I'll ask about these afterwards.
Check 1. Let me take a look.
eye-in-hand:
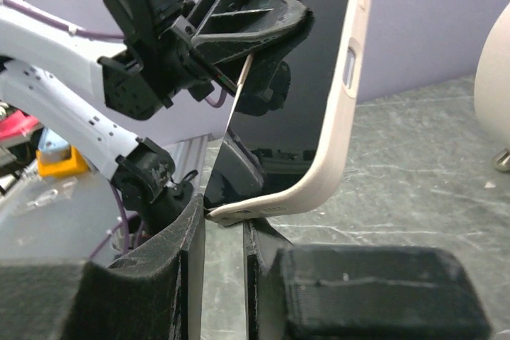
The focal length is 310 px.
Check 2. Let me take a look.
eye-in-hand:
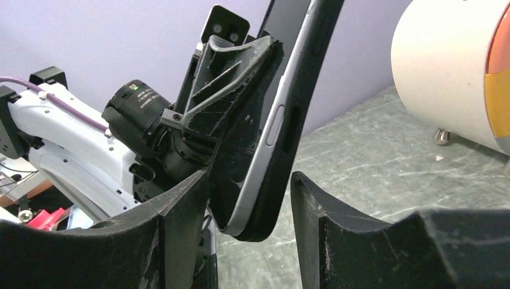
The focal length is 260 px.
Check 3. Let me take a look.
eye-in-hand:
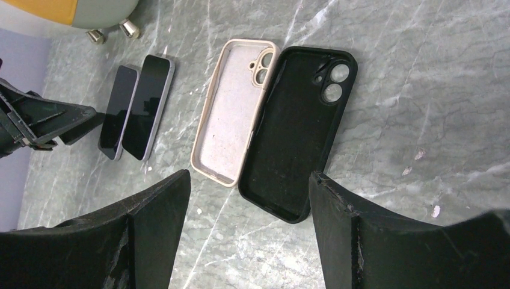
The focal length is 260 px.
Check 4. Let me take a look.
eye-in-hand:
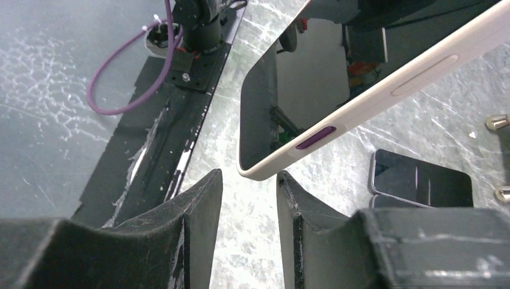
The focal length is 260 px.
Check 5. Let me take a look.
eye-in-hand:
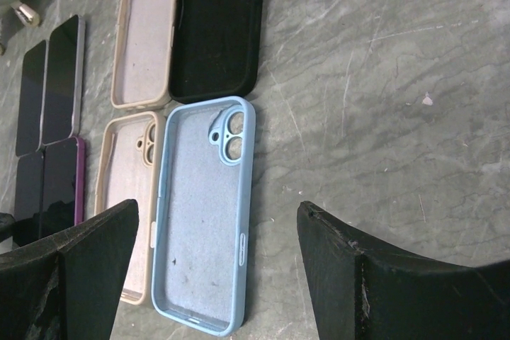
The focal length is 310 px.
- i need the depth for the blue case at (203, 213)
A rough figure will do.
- 214 mm
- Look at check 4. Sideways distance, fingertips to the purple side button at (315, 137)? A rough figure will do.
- 26 mm to the right
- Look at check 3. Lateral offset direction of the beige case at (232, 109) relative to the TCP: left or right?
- left
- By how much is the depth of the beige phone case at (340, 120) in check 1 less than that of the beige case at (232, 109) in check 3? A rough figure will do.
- 184 mm
